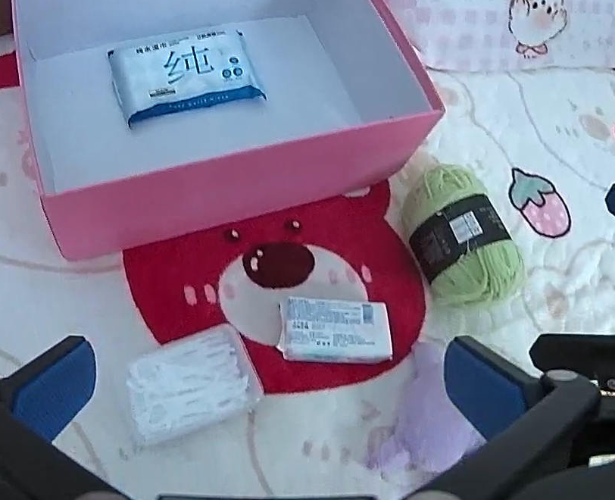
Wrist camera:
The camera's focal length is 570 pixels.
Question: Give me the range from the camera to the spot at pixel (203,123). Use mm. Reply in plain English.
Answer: The spot at pixel (203,123) appears at a camera distance of 458 mm.

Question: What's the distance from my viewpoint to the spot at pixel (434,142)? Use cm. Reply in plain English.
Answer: From where the picture was taken, the spot at pixel (434,142) is about 51.7 cm away.

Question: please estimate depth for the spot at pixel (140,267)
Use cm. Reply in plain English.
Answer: The range from the camera to the spot at pixel (140,267) is 39.9 cm.

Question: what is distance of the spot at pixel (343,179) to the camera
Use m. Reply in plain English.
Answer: The spot at pixel (343,179) appears at a camera distance of 0.437 m.

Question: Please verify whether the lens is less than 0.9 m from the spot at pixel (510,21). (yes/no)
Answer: Yes

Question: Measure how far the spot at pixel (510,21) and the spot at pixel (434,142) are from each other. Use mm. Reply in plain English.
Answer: The direct distance between the spot at pixel (510,21) and the spot at pixel (434,142) works out to 173 mm.

